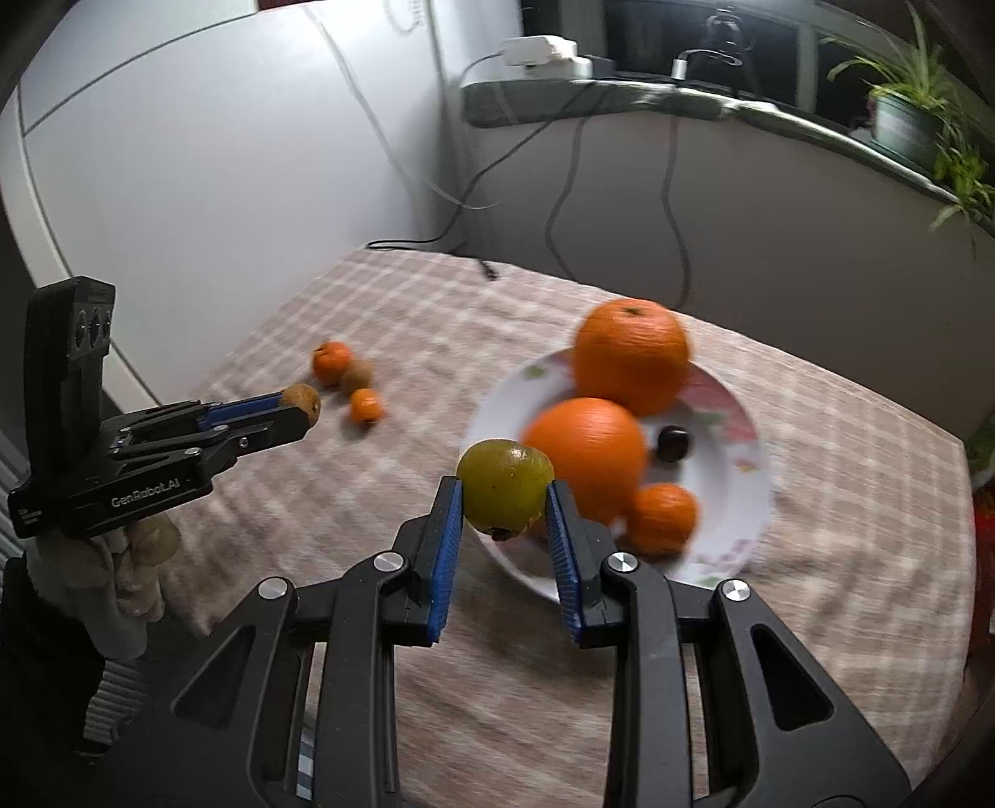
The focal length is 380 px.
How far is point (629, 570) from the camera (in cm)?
7.6
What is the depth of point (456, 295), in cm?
37.7
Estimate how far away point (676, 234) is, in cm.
50.8
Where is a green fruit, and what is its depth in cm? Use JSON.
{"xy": [505, 487], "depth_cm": 12.0}
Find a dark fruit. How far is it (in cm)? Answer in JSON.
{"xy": [672, 442], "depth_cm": 21.1}
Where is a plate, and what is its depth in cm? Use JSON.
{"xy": [740, 541], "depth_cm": 15.7}
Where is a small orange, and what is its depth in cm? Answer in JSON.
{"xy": [661, 519], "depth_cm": 16.2}
